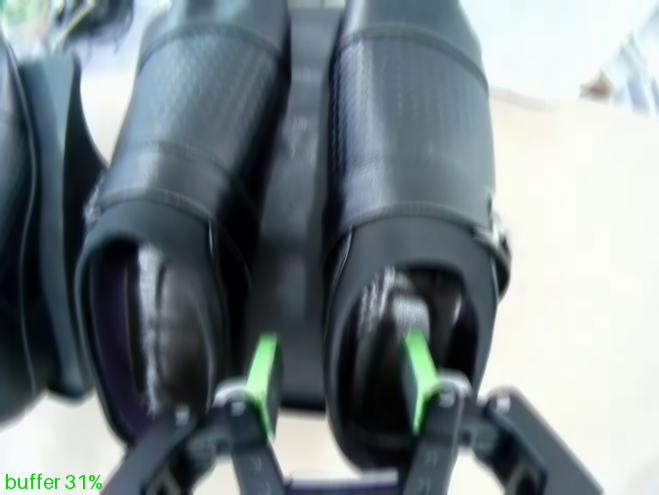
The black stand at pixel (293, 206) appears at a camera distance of 0.207m.
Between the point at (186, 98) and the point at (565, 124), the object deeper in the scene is the point at (565, 124).
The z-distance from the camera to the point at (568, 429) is 0.282m.
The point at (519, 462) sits 0.081m from the camera.
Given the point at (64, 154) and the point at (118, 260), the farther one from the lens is the point at (64, 154).
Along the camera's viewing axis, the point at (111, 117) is 0.303m out.
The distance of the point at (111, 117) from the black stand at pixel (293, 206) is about 0.239m.
